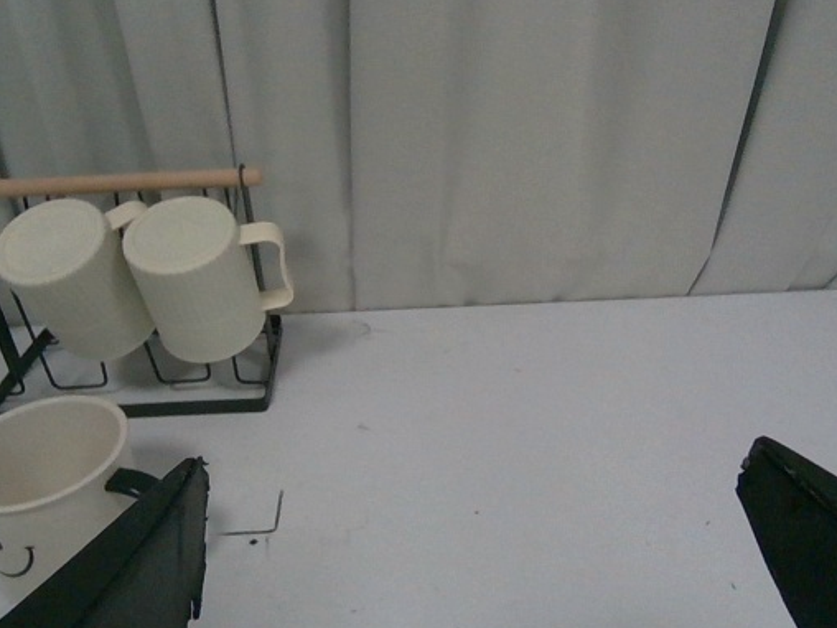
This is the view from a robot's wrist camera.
<question>How far must the fingertips go to be at the cup seen at [33, 480]? Use centimeters. Round it. Digits only.</question>
<answer>38</answer>
